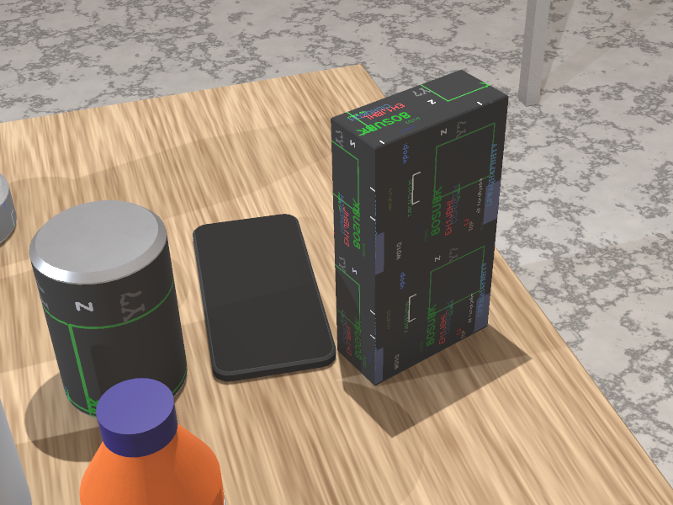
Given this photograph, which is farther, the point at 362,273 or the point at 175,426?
the point at 362,273

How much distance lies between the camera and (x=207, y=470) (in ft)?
1.351

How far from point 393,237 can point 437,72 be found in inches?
75.89

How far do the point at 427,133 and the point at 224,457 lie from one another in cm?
21.2

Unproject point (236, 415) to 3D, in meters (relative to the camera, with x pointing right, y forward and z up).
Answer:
(-0.058, 0.588, -0.095)

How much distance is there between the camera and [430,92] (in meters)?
0.547

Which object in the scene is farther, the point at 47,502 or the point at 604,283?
the point at 604,283

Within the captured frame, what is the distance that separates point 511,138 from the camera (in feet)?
7.105

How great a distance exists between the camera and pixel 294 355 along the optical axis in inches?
24.20

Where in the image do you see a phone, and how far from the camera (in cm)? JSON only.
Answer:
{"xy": [261, 299], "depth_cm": 65.8}

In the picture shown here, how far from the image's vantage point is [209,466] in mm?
415

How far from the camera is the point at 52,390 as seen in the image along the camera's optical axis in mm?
607

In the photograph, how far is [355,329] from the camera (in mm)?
596

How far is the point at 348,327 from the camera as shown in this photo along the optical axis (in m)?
0.603

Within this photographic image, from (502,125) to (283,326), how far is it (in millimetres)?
190

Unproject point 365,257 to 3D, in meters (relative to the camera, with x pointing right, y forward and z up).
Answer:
(0.016, 0.553, -0.003)

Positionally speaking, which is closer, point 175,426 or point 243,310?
point 175,426

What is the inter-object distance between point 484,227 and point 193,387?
0.199 metres
